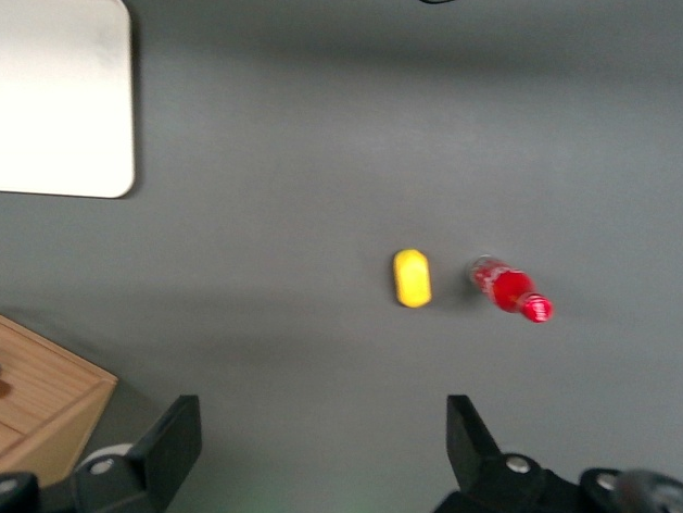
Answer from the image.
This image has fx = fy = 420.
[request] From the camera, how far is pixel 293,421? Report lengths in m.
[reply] 0.642 m.
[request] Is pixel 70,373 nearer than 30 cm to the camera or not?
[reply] No.
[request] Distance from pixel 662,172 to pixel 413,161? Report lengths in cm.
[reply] 34.8 cm.
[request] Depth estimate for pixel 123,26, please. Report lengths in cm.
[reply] 55.2 cm.
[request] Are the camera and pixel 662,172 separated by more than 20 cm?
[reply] Yes.
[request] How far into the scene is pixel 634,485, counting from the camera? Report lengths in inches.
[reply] 3.4 in.
